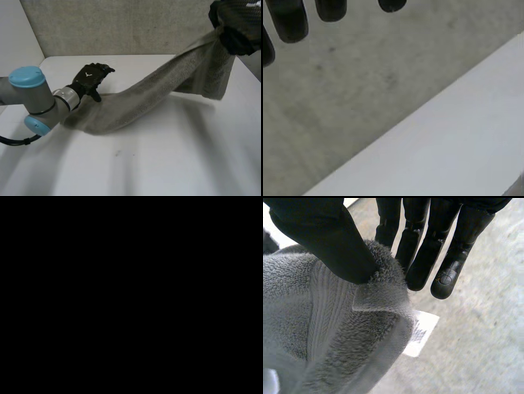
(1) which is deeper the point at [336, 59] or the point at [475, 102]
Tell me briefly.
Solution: It would be the point at [336, 59].
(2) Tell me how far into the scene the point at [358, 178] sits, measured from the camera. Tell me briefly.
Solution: I'd say 0.493 m.
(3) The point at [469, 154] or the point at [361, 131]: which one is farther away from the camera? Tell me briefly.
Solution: The point at [361, 131] lies farther out.
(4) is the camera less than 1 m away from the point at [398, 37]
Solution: yes
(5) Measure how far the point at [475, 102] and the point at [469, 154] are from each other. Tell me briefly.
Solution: About 0.167 m, straight-line.
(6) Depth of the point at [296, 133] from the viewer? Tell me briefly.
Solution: 0.566 m from the camera.
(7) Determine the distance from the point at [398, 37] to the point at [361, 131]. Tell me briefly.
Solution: My estimate is 0.194 m.
